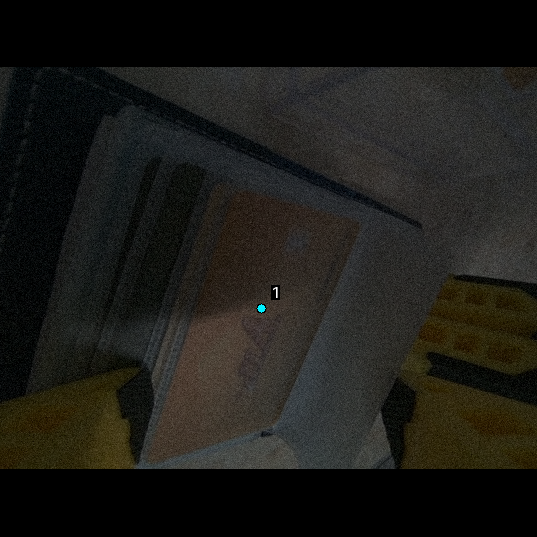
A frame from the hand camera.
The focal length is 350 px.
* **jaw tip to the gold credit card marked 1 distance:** 21 mm
